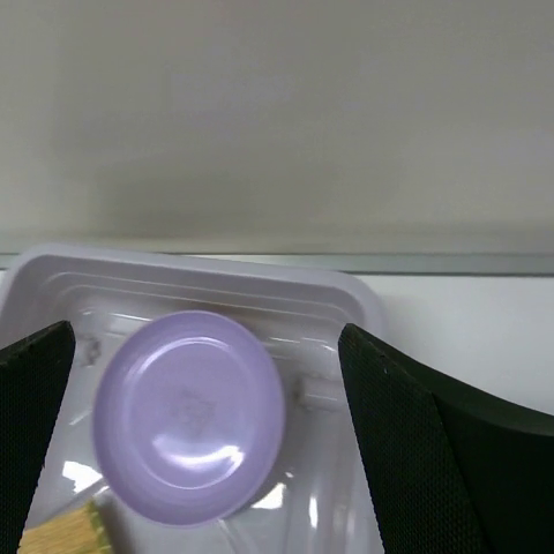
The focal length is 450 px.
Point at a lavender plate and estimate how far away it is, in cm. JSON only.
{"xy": [187, 424], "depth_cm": 44.4}
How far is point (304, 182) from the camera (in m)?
0.42
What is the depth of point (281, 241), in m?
0.53
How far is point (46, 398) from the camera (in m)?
0.13
